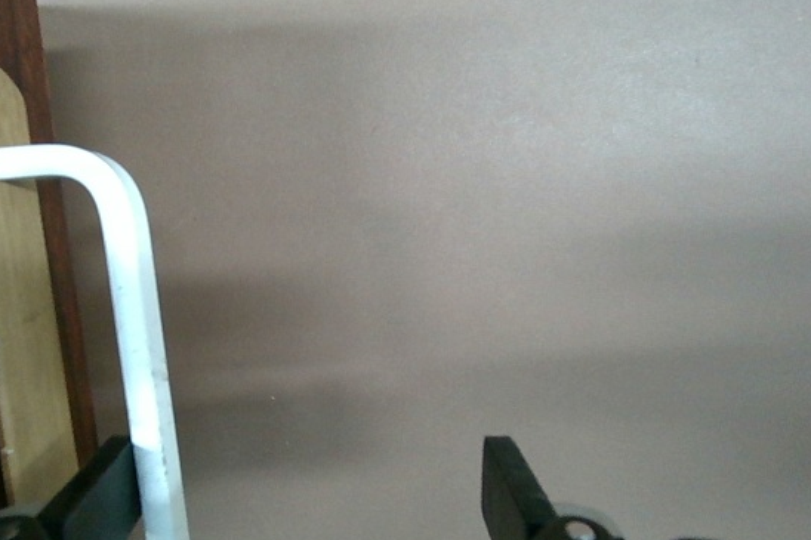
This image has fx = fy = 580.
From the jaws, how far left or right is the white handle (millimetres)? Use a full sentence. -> Measured left/right from the fingertips, the white handle sits 45 millimeters to the left.
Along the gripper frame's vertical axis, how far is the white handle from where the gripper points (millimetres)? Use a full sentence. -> The up/down move of the end effector in its own frame that lines it up with the white handle is 76 millimeters up.
